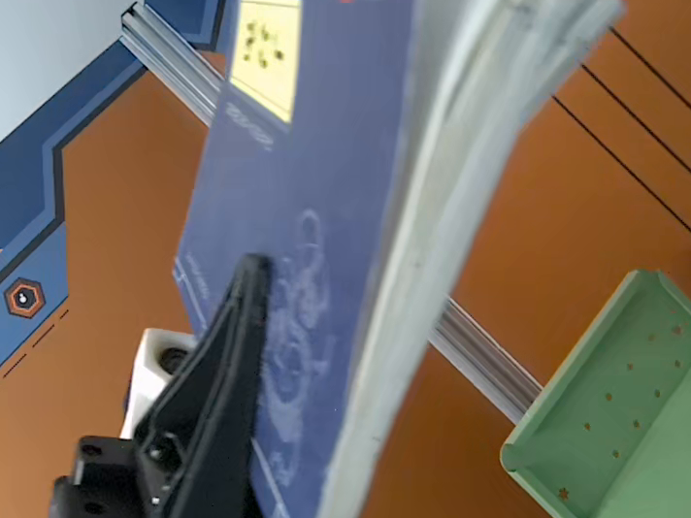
Pixel (90, 494) is it farther from camera than pixel (641, 210)? No
Depth estimate for pixel (127, 328), please. (Unit: inches) 29.6 inches
How much distance separates the camera from pixel (630, 233), in inches? 24.5 inches
What's the range from the camera to pixel (398, 380), in inches? 5.3 inches
Give me the direct distance from pixel (127, 328) to pixel (398, 380). (Unit: inches) 26.7 inches
Assess if pixel (580, 31) is at a larger distance from the camera than pixel (227, 185). No
